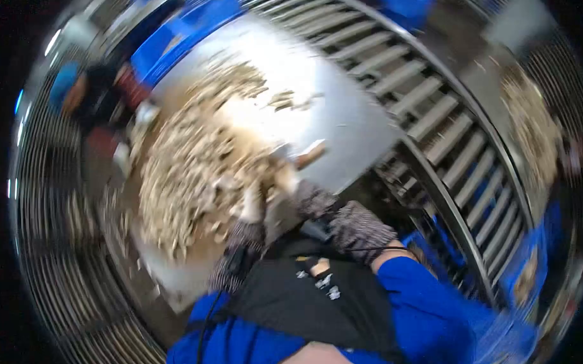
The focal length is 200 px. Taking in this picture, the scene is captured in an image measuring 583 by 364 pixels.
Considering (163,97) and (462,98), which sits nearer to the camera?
(462,98)

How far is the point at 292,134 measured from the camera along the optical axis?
71.0cm

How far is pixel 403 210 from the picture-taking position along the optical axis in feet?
3.580

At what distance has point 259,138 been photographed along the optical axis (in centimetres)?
71.1

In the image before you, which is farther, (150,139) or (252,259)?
(150,139)

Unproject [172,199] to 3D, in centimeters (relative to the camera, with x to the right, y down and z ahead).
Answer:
(-49.0, 7.0, 69.0)

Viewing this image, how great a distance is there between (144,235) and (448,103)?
160.8 cm

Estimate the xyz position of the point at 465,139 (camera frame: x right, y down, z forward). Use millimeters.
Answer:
(819, -211, 629)

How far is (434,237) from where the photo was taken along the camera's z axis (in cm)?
93.3

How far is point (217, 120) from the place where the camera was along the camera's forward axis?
73.4 centimetres

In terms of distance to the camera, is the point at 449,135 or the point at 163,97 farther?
the point at 163,97

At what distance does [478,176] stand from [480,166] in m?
0.058

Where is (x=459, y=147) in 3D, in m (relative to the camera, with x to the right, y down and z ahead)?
(0.769, -0.167, 0.642)

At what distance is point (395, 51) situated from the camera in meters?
0.728

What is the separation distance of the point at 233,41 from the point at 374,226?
110.3 cm

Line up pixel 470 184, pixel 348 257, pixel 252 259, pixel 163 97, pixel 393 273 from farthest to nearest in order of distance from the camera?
pixel 163 97, pixel 470 184, pixel 252 259, pixel 348 257, pixel 393 273

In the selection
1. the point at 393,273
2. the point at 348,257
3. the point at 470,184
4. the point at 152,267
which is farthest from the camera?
the point at 152,267

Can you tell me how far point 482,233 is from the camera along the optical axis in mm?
538

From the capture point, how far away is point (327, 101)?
717 mm

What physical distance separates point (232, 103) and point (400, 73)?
0.800 m

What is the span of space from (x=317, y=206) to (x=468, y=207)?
753 millimetres

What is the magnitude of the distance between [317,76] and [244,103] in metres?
0.331

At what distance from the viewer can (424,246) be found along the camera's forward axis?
41.39 inches
